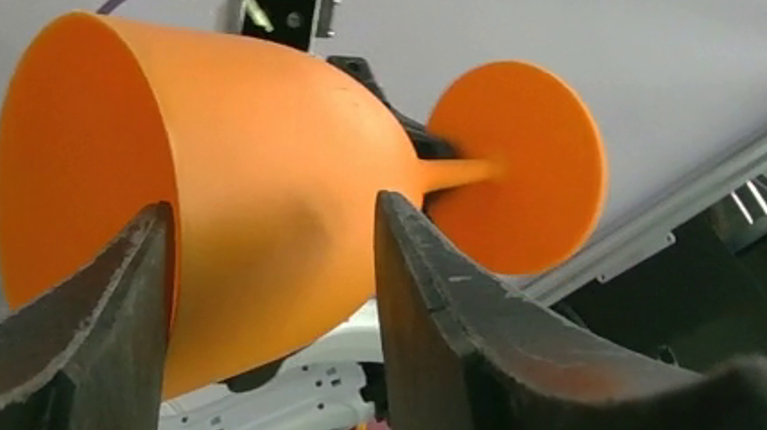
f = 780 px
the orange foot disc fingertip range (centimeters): 14.2
